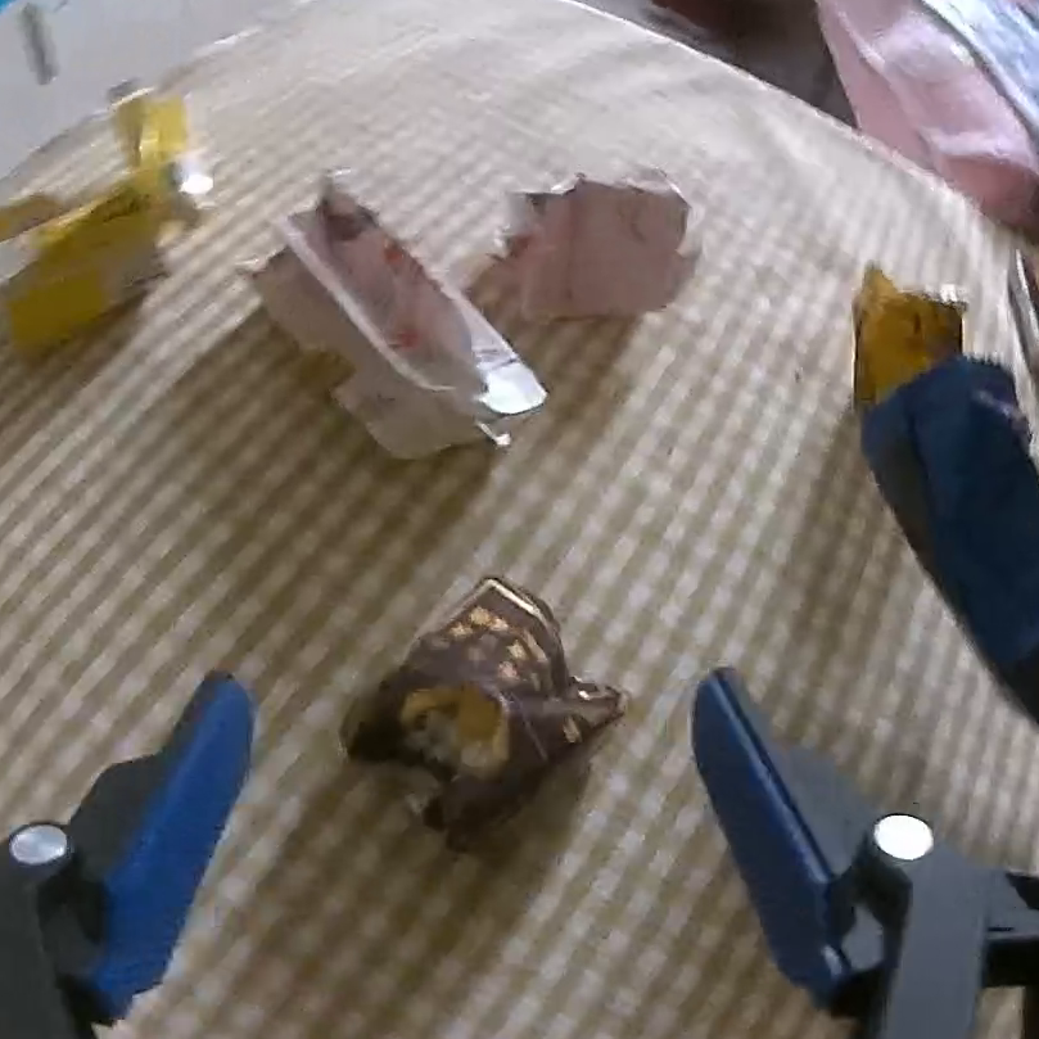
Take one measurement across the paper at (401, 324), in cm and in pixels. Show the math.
Actual size ≈ 4.4 cm
Edges: (334, 392), (443, 283)
Apparent size = √((443 - 334)² + (392 - 283)²) = 154 px
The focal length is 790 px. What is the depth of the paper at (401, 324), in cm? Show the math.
Distance from the camera = focal length × actual size / apparent size = 790 × 4.4 / 154 = 22.6 cm
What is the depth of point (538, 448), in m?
0.236
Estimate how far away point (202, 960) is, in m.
0.152
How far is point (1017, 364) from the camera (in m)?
0.286
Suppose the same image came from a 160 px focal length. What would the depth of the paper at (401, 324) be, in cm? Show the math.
Distance from the camera = focal length × actual size / apparent size = 160 × 4.4 / 154 = 4.6 cm
